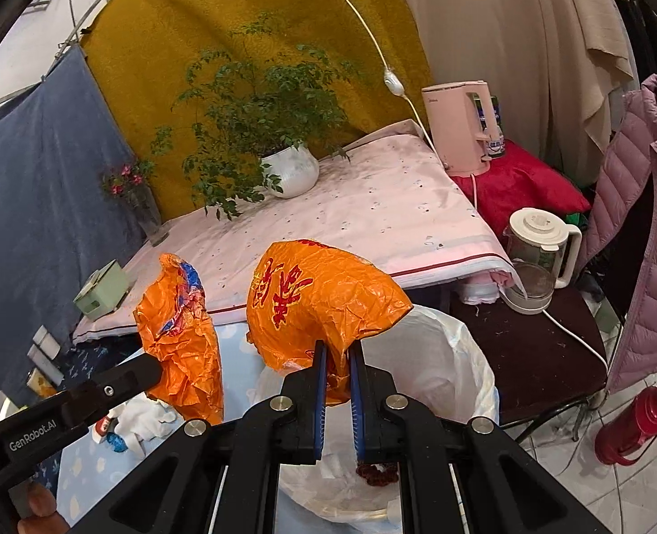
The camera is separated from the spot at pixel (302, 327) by 125 mm.
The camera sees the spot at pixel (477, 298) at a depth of 348 mm.
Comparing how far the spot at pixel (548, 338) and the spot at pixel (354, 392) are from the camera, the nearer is the spot at pixel (354, 392).
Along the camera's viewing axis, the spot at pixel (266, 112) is 581 mm out.
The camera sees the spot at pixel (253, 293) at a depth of 153 mm.
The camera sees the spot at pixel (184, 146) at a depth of 930 mm.
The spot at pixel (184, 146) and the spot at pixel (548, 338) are 1317 mm apart.
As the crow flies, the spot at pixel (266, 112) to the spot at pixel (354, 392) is 664 mm.
